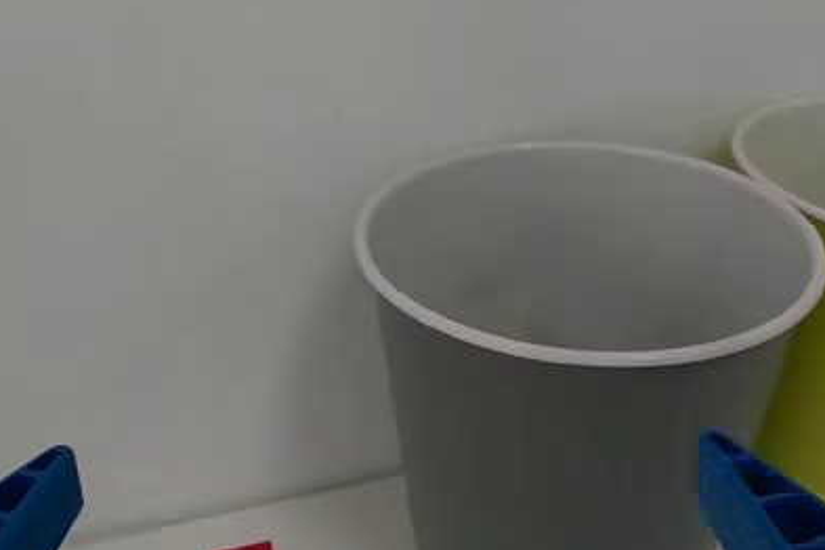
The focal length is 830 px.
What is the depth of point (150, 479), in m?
0.517
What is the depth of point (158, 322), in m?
0.470
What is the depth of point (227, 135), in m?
0.430
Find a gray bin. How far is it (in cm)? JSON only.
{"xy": [555, 366], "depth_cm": 29.8}
